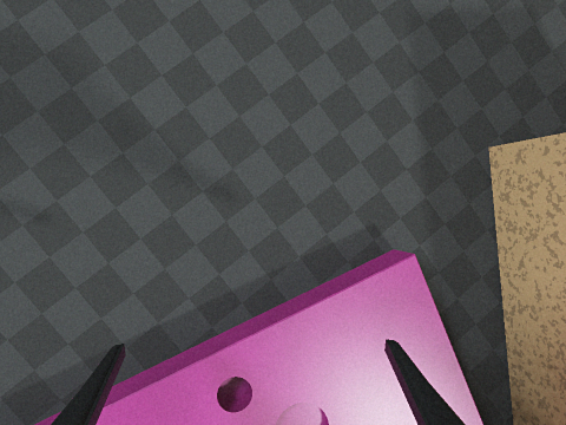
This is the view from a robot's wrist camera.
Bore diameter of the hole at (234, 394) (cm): 1.4
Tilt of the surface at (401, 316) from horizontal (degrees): 0
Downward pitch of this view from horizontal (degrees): 77
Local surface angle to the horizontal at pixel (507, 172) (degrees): 90
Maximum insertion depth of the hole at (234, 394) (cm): 1.1
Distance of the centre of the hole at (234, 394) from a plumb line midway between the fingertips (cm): 3.2
